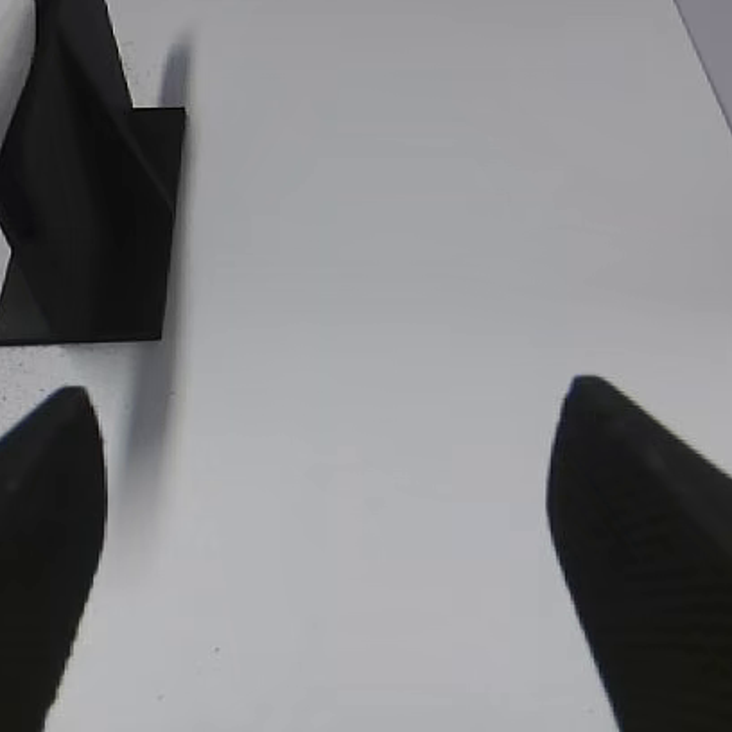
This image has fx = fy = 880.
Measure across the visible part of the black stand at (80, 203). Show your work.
Real size ≈ 16.9 cm
Endpoints: (65, 342), (104, 3)
Size in the image = √((104 − 65)² + (342 − 3)²) = 341 px
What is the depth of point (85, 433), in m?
0.108
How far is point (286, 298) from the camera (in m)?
0.416
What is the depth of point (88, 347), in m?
0.401
